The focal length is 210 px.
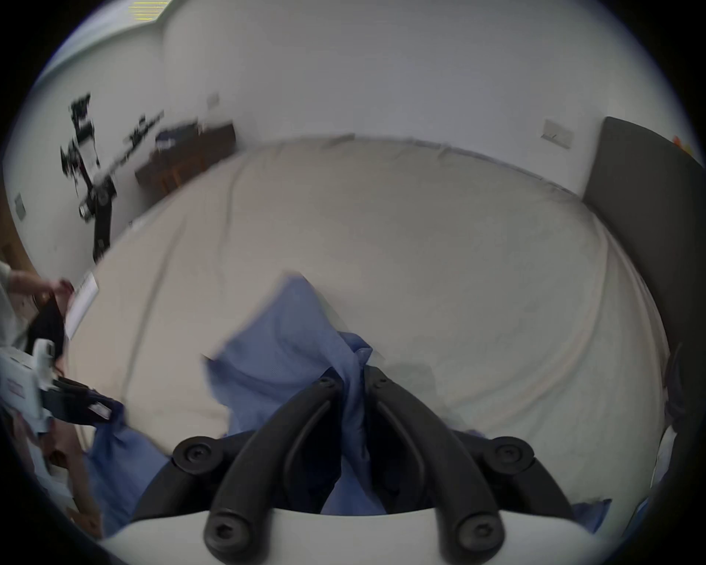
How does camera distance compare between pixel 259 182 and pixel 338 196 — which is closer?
pixel 338 196

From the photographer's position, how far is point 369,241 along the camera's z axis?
0.369m

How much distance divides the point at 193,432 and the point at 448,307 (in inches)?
14.07

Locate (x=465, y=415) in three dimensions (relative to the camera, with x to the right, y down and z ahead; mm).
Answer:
(113, 132, 163)

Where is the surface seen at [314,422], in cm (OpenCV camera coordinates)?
(-1.5, 5.2, 6.7)

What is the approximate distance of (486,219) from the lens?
40.7 centimetres

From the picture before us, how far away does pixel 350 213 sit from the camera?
448 mm

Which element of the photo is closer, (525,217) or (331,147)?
(525,217)

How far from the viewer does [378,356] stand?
0.222 m

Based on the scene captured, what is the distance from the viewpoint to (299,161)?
862 mm

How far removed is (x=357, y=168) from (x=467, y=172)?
42.4 centimetres

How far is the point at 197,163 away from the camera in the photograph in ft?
3.415

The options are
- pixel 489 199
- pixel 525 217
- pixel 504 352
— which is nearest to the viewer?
pixel 504 352

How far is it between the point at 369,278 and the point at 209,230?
1.558ft

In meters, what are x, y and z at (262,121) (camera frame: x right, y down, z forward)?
(-0.594, -1.057, 1.033)

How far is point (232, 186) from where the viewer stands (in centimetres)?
75.1

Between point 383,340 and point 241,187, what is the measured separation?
2.655 ft

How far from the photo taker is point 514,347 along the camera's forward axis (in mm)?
202

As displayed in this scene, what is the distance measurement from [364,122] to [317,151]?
29.5cm

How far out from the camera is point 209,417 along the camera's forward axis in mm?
174

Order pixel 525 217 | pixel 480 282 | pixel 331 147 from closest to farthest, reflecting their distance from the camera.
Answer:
pixel 480 282 → pixel 525 217 → pixel 331 147

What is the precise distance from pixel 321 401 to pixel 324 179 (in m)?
0.682

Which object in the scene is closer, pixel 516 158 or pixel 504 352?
pixel 504 352
